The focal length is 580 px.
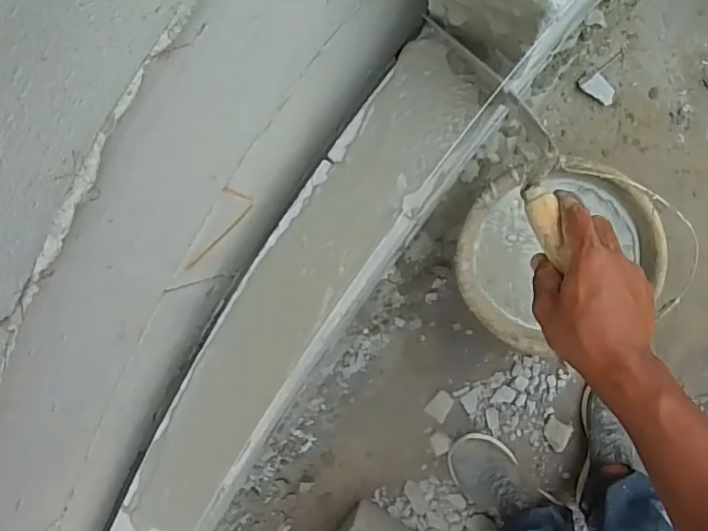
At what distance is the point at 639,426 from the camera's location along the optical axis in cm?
33.9

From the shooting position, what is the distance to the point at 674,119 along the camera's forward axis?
2.818 ft

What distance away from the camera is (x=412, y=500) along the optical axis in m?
0.99

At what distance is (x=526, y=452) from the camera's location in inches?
37.69

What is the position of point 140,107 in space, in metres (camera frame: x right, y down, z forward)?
(-0.106, -0.080, 0.266)

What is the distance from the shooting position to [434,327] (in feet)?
3.18

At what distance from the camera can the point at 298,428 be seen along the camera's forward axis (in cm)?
101.6

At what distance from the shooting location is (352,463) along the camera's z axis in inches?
40.61

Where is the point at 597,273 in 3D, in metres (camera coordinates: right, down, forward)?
(0.169, 0.003, 0.383)

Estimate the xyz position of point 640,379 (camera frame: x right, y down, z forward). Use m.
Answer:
(0.189, 0.072, 0.347)

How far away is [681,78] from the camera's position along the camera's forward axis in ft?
2.81

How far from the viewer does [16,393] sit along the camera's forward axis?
0.30 metres
